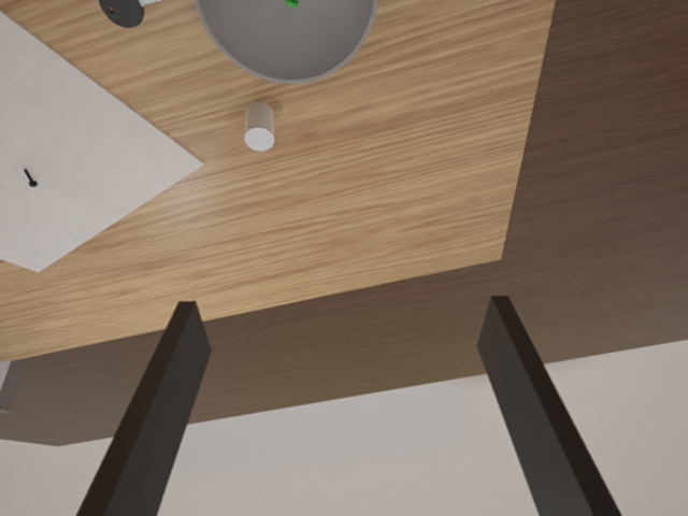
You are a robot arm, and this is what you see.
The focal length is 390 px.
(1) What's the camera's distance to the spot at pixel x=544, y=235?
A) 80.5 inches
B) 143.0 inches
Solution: A) 80.5 inches
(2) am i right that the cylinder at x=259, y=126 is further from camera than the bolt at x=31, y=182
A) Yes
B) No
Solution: B) No
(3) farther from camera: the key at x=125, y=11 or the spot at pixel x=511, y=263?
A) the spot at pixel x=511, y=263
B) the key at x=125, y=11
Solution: A) the spot at pixel x=511, y=263
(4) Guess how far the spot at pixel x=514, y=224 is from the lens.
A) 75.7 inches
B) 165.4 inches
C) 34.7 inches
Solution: A) 75.7 inches
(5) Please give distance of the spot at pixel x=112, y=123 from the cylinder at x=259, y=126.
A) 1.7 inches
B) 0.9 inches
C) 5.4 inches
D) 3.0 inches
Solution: C) 5.4 inches
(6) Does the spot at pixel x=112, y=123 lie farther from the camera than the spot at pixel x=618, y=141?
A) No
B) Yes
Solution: A) No
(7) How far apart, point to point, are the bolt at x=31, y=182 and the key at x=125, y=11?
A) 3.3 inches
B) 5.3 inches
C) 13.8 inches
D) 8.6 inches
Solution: D) 8.6 inches
